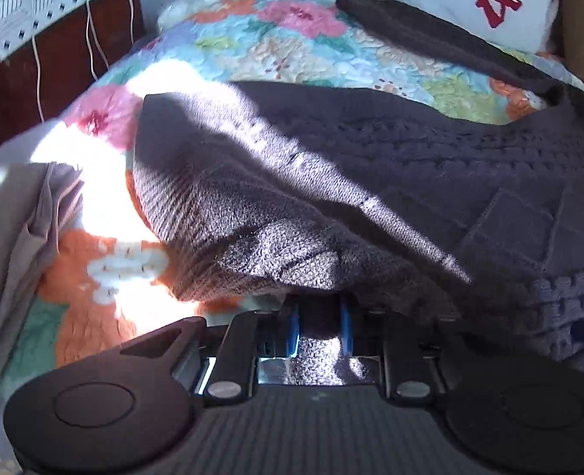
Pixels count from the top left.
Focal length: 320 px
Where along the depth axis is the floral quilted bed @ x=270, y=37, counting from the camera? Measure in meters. 0.380 meters
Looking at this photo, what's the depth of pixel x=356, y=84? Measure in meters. 0.339 meters
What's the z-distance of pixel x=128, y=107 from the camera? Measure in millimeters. 293 millimeters
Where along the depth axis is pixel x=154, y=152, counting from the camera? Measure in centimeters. 23.1 centimeters
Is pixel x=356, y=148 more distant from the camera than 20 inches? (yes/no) no
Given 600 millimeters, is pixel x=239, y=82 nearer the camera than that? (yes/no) yes
